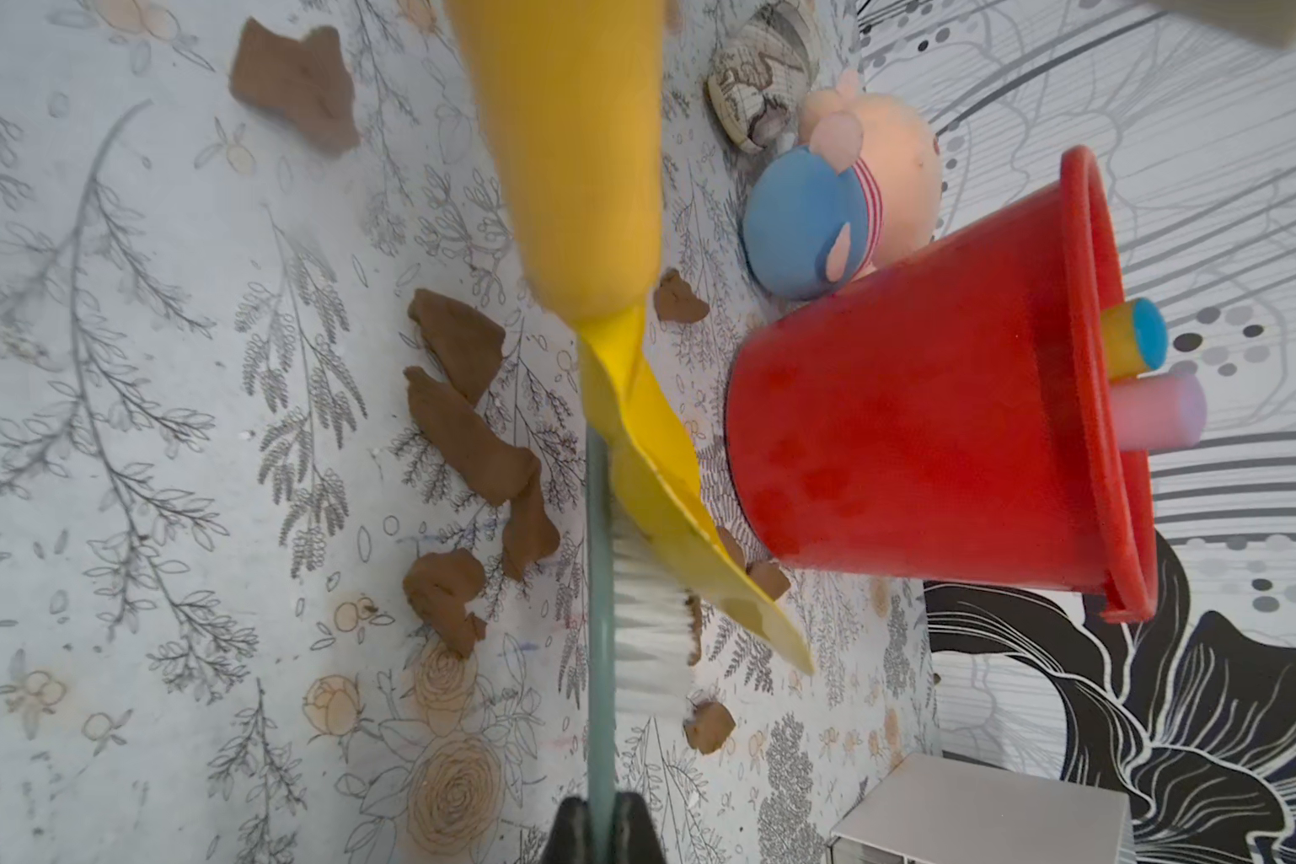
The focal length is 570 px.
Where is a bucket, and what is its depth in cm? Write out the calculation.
Location: (920, 423)
Edges: (726, 438), (1107, 384)
Size in the image = √((1107 - 726)² + (438 - 384)²) = 385 px
Real size ≈ 17.4 cm
Depth = focal length · real size / size in the image = 570 · 17.4 / 385 = 25.8 cm
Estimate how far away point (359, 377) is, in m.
0.199
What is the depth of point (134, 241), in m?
0.159
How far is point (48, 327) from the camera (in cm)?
14.5
